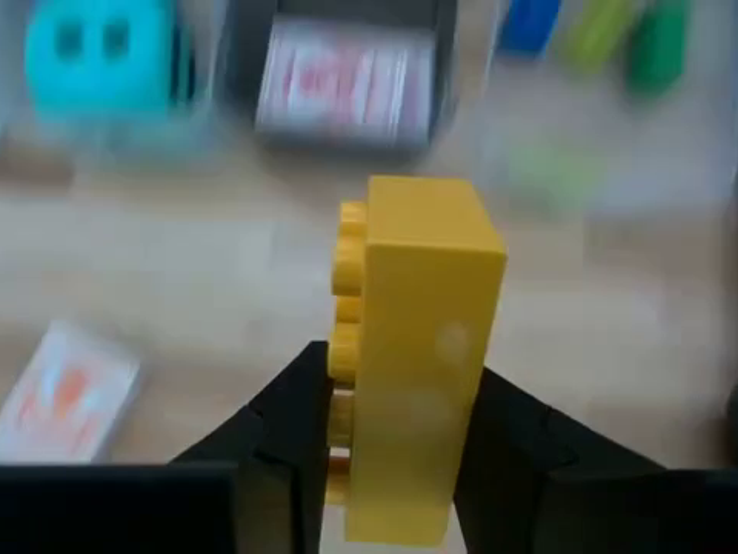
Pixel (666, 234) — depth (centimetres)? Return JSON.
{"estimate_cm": 35.5}
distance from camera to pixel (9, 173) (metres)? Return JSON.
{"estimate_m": 0.344}
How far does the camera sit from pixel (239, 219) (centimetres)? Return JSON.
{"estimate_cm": 34.5}
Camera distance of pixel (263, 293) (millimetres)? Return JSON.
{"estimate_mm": 337}
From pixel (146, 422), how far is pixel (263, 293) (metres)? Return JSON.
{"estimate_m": 0.115}
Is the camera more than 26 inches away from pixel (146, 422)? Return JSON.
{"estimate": false}
